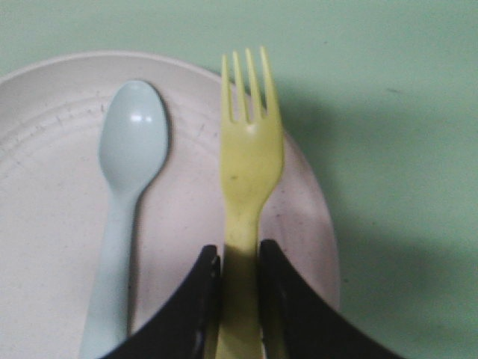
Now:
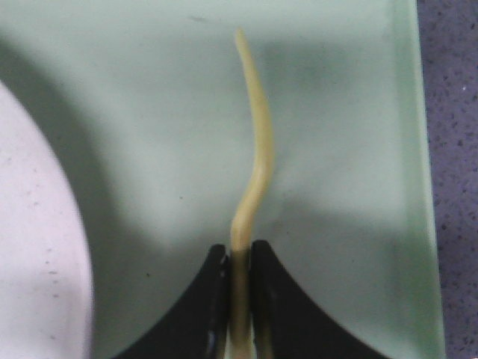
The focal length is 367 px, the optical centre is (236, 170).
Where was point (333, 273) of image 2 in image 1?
out of view
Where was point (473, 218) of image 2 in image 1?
out of view
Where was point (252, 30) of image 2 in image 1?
[435, 97]
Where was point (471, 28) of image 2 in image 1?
out of view
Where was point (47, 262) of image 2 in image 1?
hidden
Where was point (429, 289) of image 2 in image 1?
out of view
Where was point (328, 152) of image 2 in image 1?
out of view
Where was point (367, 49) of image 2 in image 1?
out of view
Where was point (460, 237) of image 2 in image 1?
out of view
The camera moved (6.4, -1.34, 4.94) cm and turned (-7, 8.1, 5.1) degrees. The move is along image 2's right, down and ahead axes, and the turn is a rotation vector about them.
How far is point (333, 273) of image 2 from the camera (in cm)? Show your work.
Match in image 1: out of view, so can't triangulate
Depth ~ 14.2 cm
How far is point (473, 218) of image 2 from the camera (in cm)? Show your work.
Match in image 1: out of view, so can't triangulate
Depth ~ 15.3 cm
